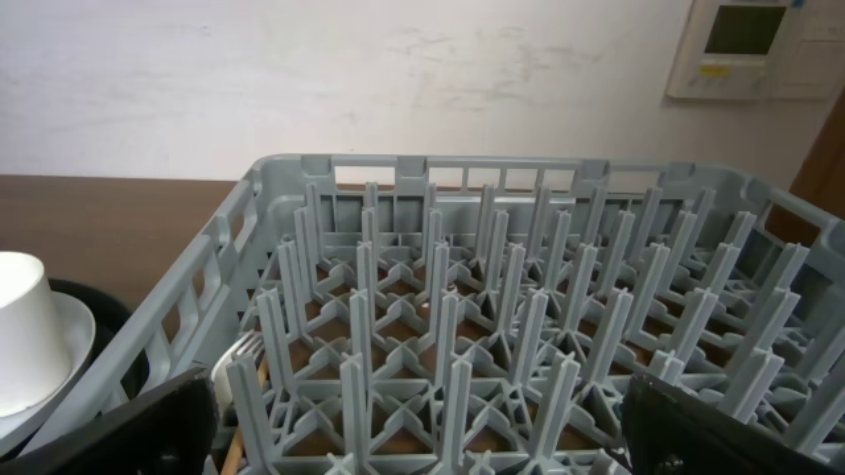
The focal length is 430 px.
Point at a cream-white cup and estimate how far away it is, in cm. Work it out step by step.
Position in the image: (33, 348)
Opposite edges: (35, 257), (35, 404)
Size in pixels = 404 - 257 = 147 px
Physical size ≈ 9.0 cm
Distance = focal length × physical size / size in pixels = 430 × 9.0 / 147 = 26.3 cm
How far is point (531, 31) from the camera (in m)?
0.536
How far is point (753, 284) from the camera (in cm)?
40.1
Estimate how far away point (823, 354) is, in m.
0.314
